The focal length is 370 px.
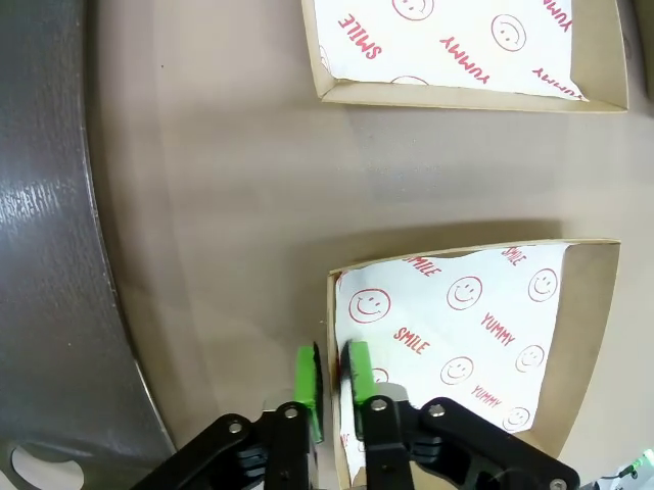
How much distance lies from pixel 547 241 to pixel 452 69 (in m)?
0.084

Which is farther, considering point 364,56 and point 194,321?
point 194,321

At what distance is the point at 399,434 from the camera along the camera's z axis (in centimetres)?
8.5

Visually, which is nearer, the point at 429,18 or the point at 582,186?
the point at 429,18

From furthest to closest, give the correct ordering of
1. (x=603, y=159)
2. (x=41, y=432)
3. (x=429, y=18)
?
(x=41, y=432)
(x=603, y=159)
(x=429, y=18)

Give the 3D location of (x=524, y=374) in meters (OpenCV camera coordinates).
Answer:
(0.112, 0.070, 0.181)

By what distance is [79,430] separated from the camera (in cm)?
17.8

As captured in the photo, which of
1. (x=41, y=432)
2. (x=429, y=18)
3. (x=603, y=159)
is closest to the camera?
(x=429, y=18)

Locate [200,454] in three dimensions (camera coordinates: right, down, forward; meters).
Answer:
(-0.032, 0.052, 0.080)

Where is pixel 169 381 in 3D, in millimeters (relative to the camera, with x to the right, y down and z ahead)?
(-81, 68, 172)

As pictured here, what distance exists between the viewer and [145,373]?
16.9cm

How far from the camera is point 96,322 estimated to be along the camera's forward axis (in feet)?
0.510

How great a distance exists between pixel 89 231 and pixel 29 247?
1.70 inches

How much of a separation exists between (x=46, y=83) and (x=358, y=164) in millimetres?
148

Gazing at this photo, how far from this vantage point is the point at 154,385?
172 mm

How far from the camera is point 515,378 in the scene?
0.181 metres

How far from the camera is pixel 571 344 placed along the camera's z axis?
0.527 ft

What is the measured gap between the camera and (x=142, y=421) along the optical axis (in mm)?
175

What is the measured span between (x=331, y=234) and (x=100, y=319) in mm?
119

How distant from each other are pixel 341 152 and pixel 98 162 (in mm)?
106

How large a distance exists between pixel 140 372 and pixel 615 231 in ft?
0.865

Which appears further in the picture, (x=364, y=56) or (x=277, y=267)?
(x=277, y=267)

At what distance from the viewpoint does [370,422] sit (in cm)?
9.2
